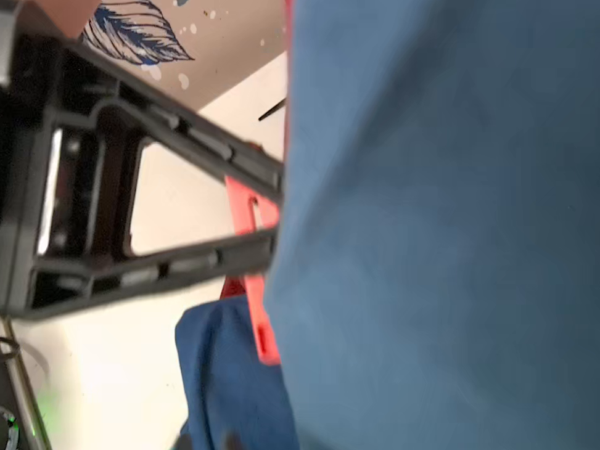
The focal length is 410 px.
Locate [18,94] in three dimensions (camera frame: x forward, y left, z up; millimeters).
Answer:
(73, 56, 25)

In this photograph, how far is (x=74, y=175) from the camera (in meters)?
0.09

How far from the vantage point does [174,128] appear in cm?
10.5

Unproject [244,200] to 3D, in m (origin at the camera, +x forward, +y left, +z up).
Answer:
(0.124, 0.017, 0.007)

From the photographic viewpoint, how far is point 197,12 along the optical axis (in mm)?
610

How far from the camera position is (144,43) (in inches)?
22.47

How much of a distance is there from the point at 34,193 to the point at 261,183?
0.189 feet

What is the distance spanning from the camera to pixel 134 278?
0.10 m

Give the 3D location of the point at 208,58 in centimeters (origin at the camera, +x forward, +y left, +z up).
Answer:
(66.3, 15.3, 25.7)

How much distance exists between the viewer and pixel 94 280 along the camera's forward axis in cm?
9.3

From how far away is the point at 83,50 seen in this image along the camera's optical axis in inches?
3.54

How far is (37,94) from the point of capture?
0.08m

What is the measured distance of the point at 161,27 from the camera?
578 millimetres
